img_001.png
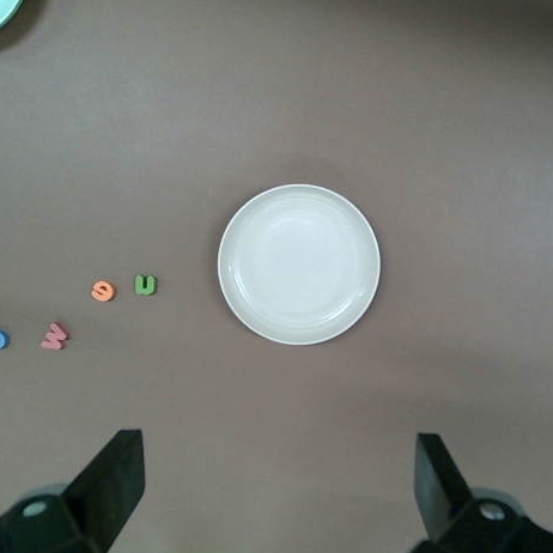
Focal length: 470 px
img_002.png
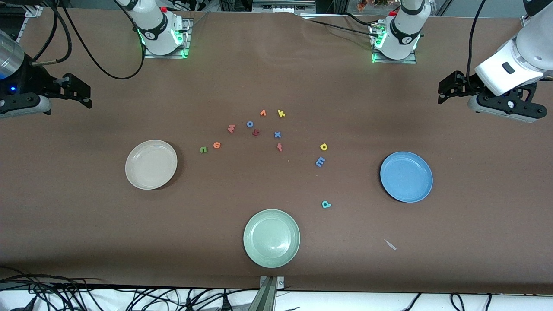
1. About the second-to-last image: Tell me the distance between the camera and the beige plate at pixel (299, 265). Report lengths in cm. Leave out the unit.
58.6
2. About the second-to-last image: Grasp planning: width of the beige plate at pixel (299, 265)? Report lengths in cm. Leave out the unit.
20.2
